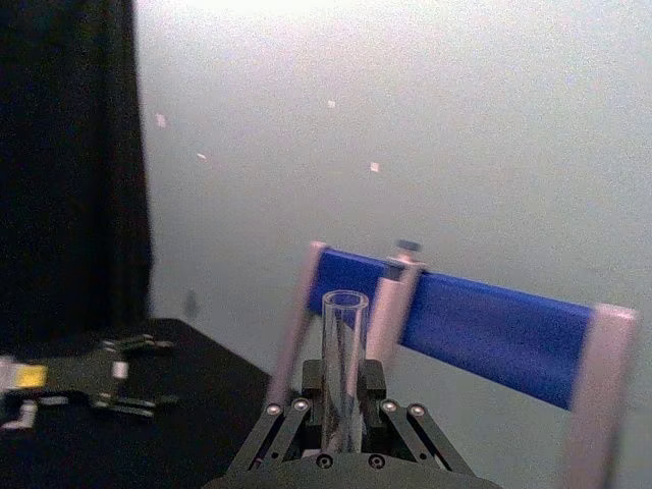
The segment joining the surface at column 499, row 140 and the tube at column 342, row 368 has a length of 34 cm.
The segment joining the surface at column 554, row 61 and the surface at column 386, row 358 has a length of 30 cm.
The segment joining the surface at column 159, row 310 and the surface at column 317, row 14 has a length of 78 cm.
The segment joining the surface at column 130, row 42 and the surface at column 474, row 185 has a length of 90 cm.
